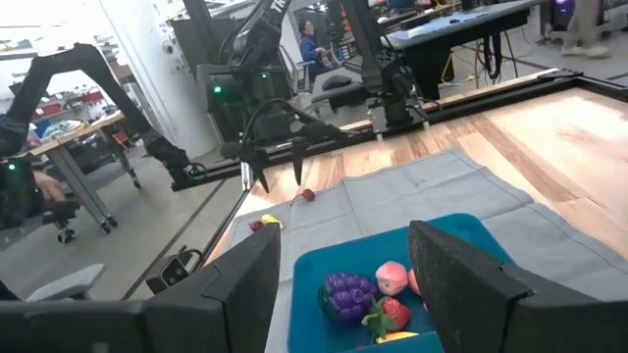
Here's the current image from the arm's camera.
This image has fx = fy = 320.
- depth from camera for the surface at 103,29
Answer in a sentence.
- The photo places the surface at 103,29 at a depth of 155.4 inches.
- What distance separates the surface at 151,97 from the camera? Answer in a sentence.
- In camera coordinates, the surface at 151,97 has a depth of 157.4 inches.
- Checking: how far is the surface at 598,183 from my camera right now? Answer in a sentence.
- The distance between the lens and the surface at 598,183 is 15.3 inches.
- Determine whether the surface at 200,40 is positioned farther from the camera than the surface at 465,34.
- No.
